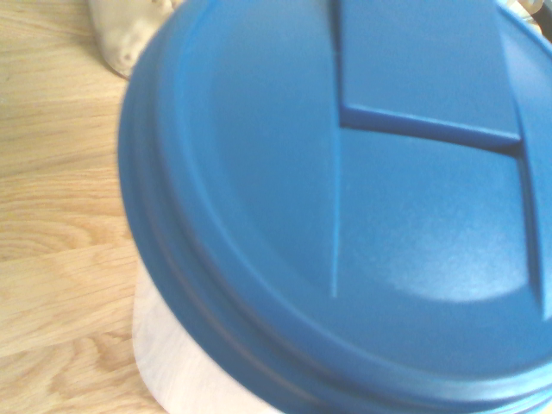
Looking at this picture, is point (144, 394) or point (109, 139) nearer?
point (144, 394)

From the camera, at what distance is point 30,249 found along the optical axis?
0.297 m

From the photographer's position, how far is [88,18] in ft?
1.201

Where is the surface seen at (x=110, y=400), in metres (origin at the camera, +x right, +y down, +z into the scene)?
(-0.087, 0.102, 0.279)

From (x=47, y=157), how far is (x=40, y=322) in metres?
0.100

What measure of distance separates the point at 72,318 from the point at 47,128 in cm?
12.1

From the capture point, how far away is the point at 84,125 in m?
0.335

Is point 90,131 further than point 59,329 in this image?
Yes

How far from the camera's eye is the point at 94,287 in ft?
0.983

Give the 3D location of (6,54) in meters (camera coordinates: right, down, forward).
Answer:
(-0.172, -0.098, 0.338)

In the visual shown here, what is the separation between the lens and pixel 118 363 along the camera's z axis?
0.943 ft

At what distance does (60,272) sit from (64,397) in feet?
0.222

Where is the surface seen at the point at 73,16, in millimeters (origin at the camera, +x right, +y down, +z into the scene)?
(-139, -132, 363)

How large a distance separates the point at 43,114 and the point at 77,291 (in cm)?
11.6

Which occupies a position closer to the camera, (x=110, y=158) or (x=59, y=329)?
(x=59, y=329)

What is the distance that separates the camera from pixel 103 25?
0.342 m

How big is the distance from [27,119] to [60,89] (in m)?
0.030

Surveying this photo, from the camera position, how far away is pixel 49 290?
0.292 metres

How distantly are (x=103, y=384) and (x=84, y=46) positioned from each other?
22.1 cm

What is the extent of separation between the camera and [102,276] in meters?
0.303

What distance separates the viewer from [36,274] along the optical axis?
0.293 meters
